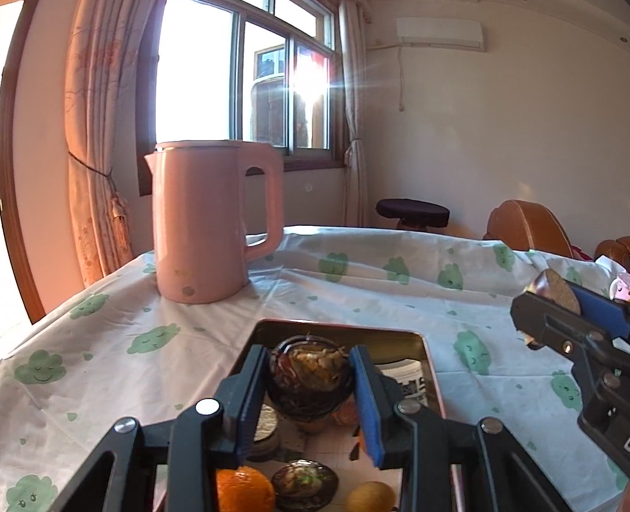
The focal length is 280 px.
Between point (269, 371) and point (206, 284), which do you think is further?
point (206, 284)

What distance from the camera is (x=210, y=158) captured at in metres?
0.315

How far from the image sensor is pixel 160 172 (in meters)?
0.308

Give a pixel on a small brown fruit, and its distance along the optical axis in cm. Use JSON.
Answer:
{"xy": [369, 499], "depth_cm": 11.0}

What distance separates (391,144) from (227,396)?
2.658 metres

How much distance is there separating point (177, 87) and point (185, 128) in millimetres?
214

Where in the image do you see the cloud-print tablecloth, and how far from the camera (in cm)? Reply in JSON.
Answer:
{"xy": [363, 271], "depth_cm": 41.4}

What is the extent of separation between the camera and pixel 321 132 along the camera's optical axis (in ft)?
7.130

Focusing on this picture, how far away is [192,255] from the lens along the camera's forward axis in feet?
1.113

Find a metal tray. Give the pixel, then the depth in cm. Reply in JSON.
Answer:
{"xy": [339, 332], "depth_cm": 23.9}

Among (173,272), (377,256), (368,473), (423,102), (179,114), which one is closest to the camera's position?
(368,473)

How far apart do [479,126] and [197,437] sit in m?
2.693

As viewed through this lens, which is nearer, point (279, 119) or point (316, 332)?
point (316, 332)

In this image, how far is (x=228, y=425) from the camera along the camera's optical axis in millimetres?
66

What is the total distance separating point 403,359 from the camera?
0.789 ft

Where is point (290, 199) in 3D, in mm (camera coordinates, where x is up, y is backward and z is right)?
(367, -1793, -156)

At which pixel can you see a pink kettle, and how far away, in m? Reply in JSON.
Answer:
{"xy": [215, 220], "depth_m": 0.344}

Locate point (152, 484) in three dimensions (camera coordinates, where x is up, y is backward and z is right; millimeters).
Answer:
(-63, -49, -46)

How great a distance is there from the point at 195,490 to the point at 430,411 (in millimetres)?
68

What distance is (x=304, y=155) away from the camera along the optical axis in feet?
6.401

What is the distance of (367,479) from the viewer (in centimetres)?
13.8
